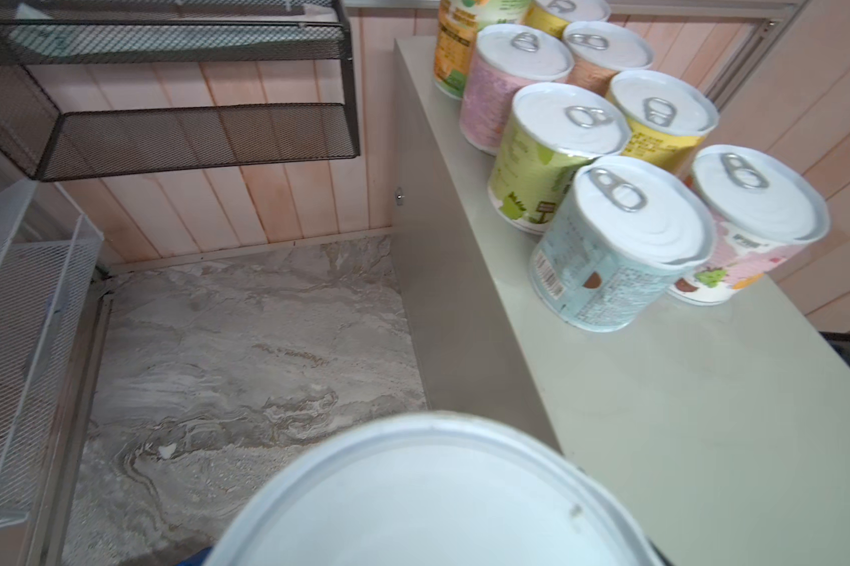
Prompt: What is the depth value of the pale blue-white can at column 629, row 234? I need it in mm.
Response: 167

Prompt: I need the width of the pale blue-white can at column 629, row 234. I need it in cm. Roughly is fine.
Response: 7

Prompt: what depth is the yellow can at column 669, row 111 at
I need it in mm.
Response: 235

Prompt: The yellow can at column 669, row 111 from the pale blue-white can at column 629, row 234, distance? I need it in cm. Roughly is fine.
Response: 13

